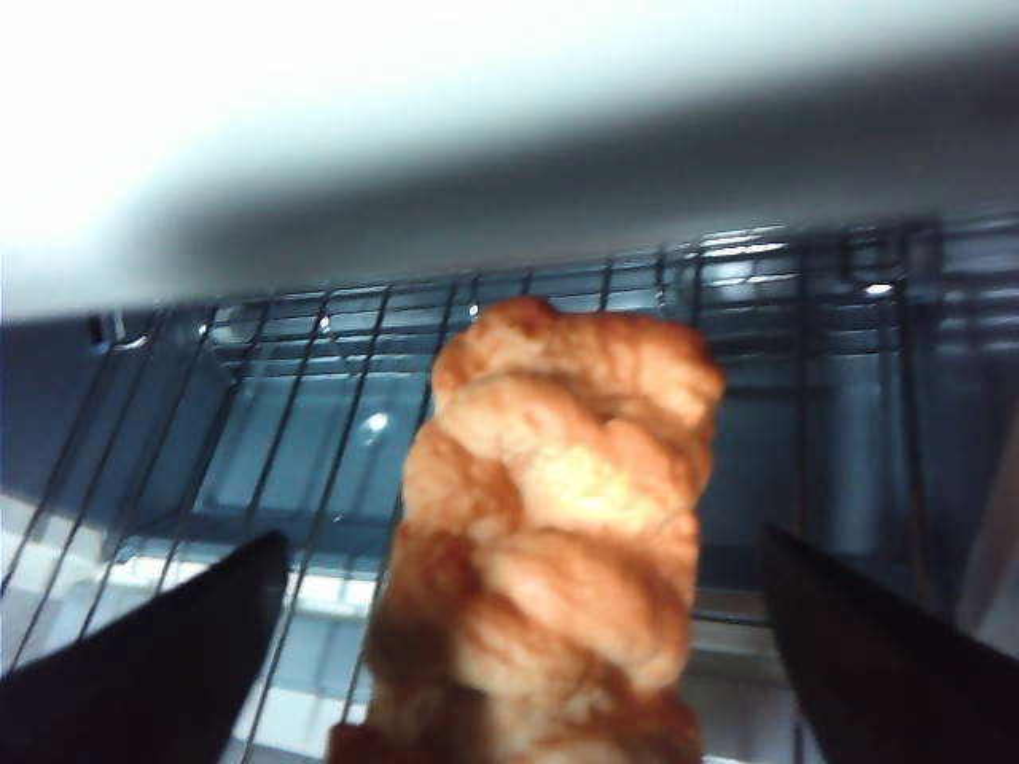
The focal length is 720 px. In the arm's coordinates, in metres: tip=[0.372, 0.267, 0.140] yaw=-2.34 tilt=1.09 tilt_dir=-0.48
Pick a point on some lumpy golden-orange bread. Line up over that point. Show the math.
Lumpy golden-orange bread: at (529, 632)
Spot straight below the gripper: (527, 552)
Error right in the picture ~ 0.006 m
Error up in the picture ~ -0.018 m
Picture right, in the arm's axes = (cos(yaw), sin(yaw)) = (cos(-2.34), sin(-2.34)) = (-0.696, -0.718)
Picture up, in the arm's axes = (-sin(yaw), cos(yaw)) = (0.718, -0.696)
Move = error right * picture right + error up * picture up = 0.006 * (-0.696, -0.718) + (-0.018) * (0.718, -0.696) = (-0.017, 0.008) m
New position = tip + move = (0.372, 0.267) + (-0.017, 0.008) = (0.355, 0.275) m
Length of the move = sqrt((-0.017)**2 + 0.008**2) = 0.019 m
Lined up already (within 0.02 m)? 0.019 < 0.02, so yes
